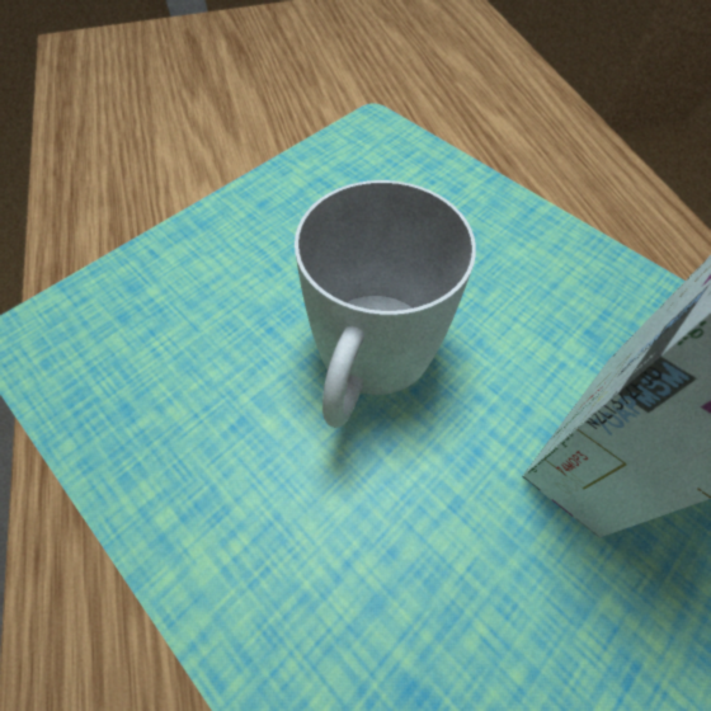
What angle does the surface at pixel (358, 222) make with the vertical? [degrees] 2
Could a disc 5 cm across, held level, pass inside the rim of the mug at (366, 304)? Yes
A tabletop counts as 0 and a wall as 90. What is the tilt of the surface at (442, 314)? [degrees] 89
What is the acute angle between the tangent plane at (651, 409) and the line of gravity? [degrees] 0
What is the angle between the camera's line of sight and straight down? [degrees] 30
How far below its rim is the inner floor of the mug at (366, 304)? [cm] 9
